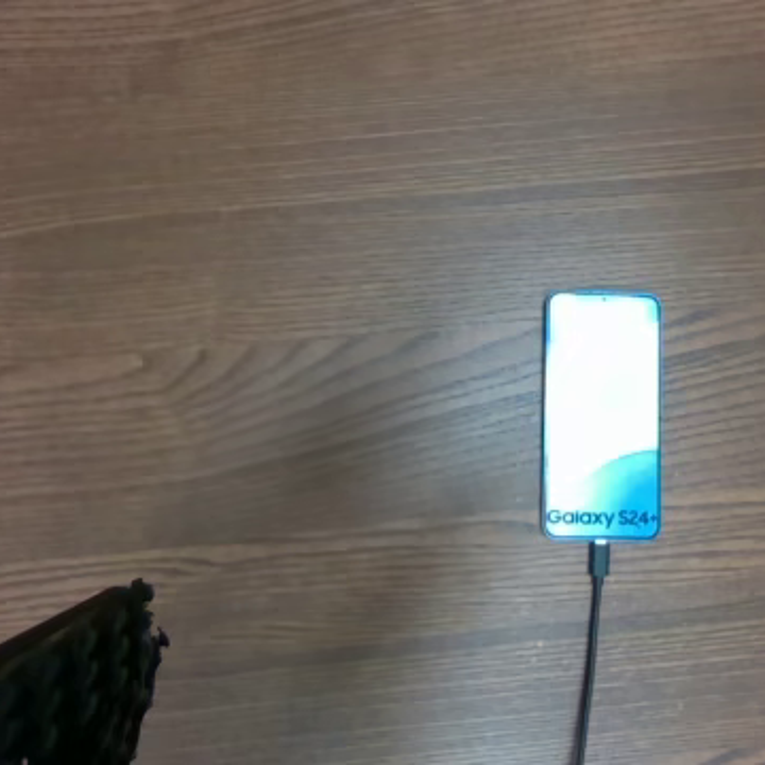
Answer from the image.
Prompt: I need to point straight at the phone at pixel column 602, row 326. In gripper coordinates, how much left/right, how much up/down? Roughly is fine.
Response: Shift 8 cm right and 9 cm down.

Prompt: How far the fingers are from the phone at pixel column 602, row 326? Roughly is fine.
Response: Estimated at 37 cm.

